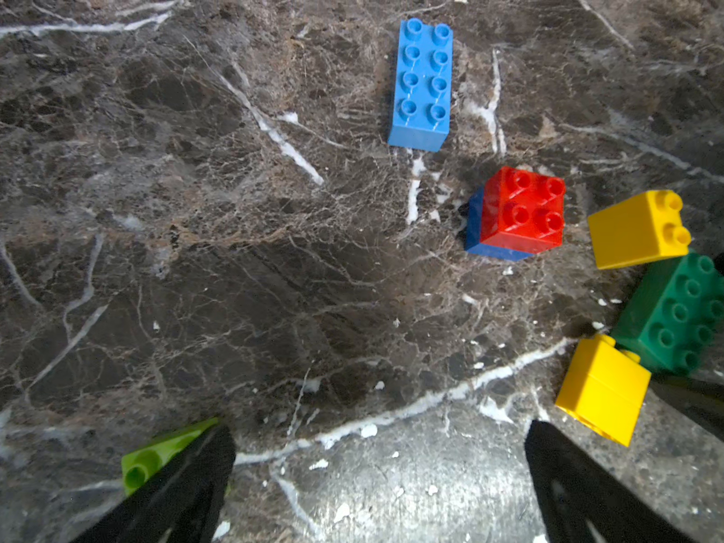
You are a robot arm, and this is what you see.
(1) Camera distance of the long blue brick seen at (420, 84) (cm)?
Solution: 17cm
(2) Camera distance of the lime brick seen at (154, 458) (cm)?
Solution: 12cm
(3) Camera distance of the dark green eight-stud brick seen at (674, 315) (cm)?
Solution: 16cm
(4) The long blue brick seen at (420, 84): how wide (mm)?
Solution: 30mm
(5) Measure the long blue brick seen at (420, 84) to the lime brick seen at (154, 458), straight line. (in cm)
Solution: 21cm
